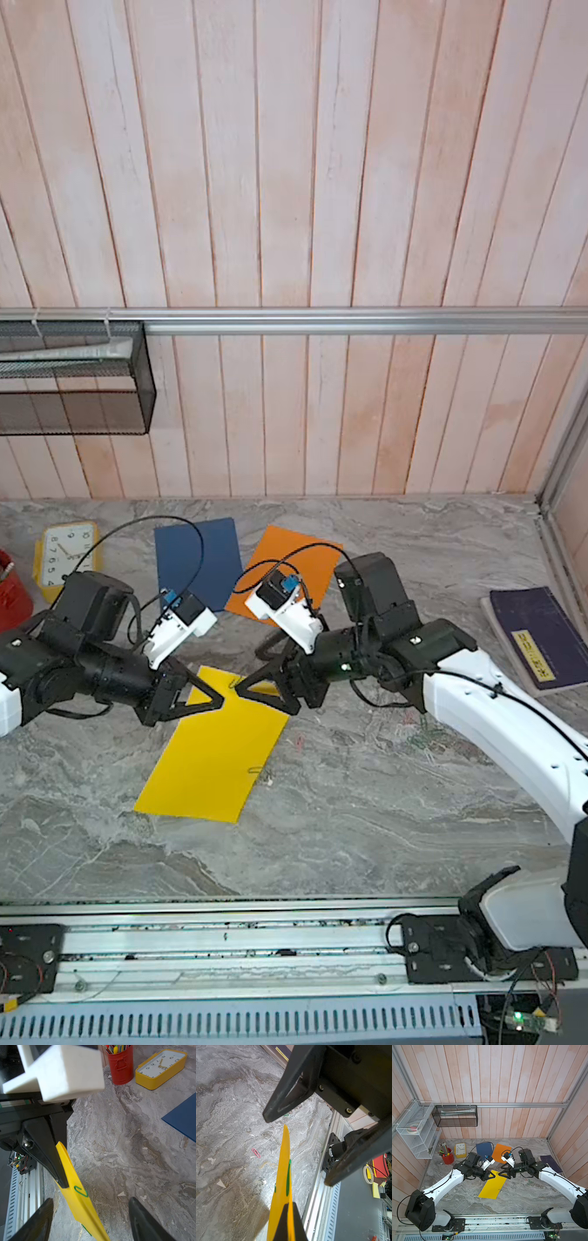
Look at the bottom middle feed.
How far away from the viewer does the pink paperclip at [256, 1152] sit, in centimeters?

I'd say 27.4 centimeters.

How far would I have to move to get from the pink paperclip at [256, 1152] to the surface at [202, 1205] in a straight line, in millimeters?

I'd say 136 millimeters.

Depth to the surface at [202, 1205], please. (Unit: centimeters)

Around 18.5 centimeters.

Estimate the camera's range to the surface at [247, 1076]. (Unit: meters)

It's about 0.324 meters away.

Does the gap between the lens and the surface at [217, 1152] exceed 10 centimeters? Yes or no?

yes

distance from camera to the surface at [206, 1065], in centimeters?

26.0 centimeters, roughly.

